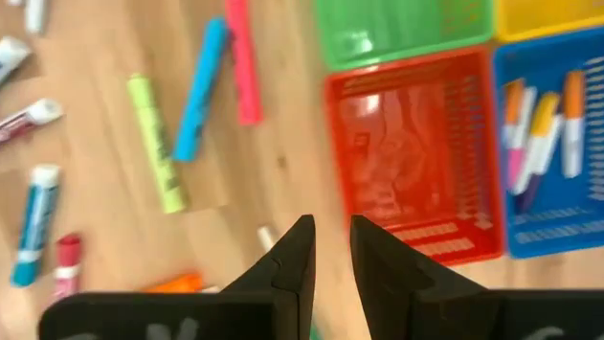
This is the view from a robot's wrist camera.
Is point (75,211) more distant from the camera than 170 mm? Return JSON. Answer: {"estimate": true}
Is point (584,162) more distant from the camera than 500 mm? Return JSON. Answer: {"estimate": false}
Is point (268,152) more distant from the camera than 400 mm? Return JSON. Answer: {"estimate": false}
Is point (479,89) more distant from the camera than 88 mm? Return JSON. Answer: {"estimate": true}
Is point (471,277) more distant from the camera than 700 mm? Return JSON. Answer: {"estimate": false}
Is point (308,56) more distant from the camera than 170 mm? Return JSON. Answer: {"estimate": true}
